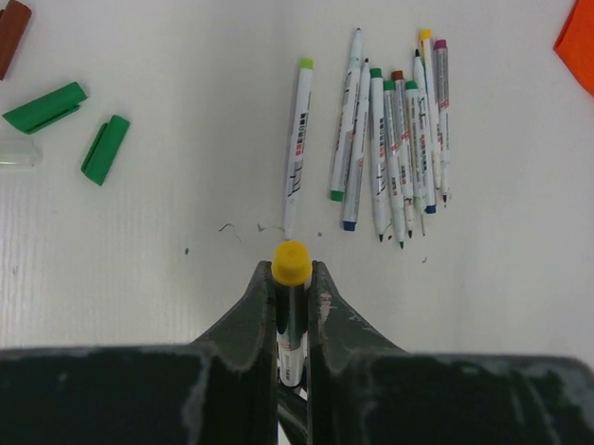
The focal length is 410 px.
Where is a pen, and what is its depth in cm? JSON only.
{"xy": [362, 120], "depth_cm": 30.9}
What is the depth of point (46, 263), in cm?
23.8
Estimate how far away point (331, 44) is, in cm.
30.0
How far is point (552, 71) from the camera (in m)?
0.406
